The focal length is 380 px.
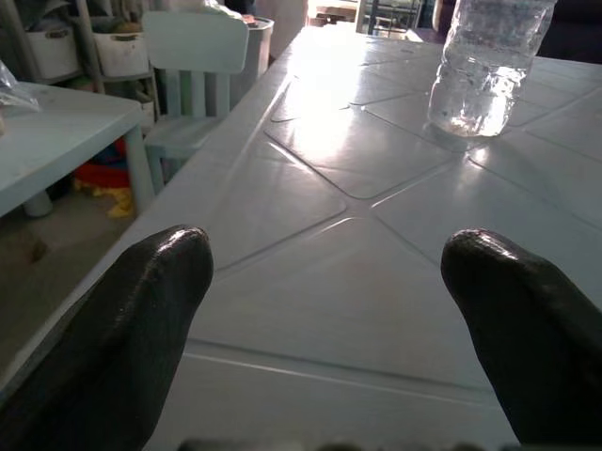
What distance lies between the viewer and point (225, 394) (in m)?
0.106

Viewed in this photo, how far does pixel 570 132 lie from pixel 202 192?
339 millimetres

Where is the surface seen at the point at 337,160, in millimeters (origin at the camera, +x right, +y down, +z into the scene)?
(20, -41, 244)

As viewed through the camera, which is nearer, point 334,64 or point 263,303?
point 263,303

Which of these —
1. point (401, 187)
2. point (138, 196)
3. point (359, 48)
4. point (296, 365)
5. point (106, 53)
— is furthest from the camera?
point (106, 53)

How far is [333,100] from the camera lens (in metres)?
0.354

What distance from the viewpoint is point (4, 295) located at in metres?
0.953

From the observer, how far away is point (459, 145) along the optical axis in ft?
0.948

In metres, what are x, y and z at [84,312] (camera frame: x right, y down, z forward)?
(-0.036, 0.014, 0.061)

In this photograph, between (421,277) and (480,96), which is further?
(480,96)

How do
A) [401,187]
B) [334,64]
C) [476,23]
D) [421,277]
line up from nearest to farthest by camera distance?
[421,277] < [401,187] < [476,23] < [334,64]

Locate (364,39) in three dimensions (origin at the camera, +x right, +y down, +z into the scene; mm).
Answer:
(101, -322, 664)

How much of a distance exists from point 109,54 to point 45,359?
1.567 metres

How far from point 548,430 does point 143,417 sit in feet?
0.228

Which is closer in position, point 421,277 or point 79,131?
point 421,277

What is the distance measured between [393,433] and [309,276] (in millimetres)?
63

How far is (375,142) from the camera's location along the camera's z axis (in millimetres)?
279

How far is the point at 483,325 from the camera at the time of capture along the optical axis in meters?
0.084

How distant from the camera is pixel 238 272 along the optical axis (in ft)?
0.482

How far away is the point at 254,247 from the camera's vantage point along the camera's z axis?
161 millimetres

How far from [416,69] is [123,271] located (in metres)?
0.514

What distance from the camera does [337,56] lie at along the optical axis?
0.522m

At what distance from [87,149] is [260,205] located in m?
0.786
